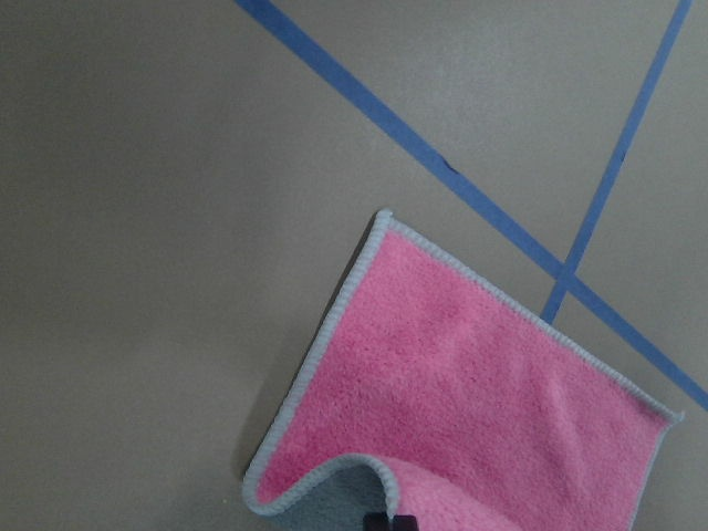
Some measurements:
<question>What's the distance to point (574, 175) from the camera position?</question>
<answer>28.6cm.</answer>
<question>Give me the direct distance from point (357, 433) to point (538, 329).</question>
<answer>11.4cm.</answer>
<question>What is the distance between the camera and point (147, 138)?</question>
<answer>19.0cm.</answer>
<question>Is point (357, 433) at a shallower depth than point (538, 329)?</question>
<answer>Yes.</answer>
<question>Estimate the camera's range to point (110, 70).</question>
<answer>18.3cm.</answer>
